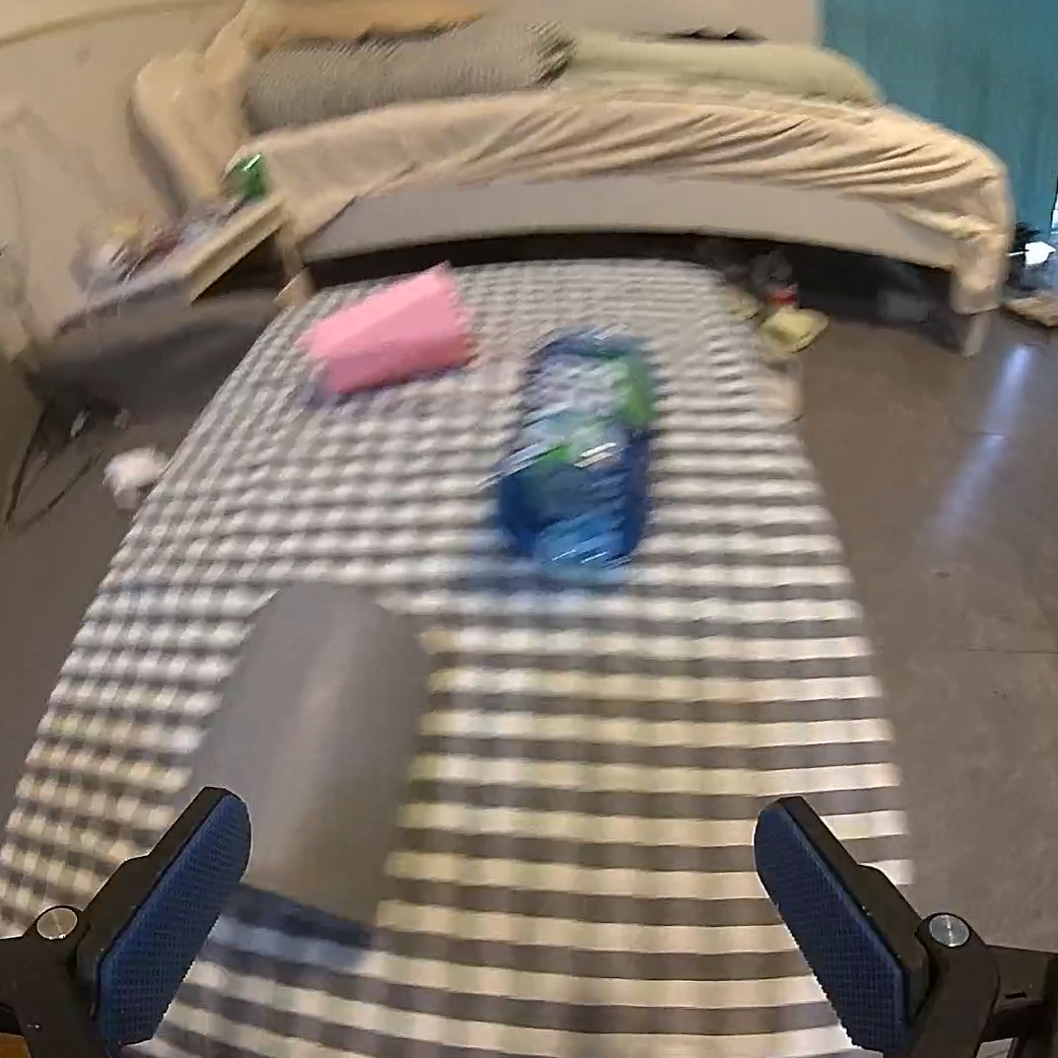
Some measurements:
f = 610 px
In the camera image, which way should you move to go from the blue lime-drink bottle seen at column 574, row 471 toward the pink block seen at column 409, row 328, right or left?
left

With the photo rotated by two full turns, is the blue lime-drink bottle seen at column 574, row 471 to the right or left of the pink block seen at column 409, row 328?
right

